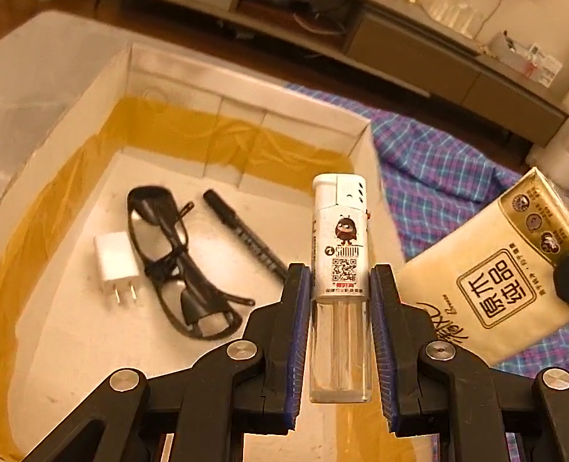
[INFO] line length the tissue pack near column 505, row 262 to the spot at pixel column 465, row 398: 6.9 cm
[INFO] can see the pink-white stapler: no
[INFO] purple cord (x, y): not in this picture
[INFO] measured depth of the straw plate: not found
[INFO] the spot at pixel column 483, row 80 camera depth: 140.4 cm
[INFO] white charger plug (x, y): column 115, row 262
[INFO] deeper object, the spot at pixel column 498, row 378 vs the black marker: the black marker
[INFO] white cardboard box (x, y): column 241, row 86
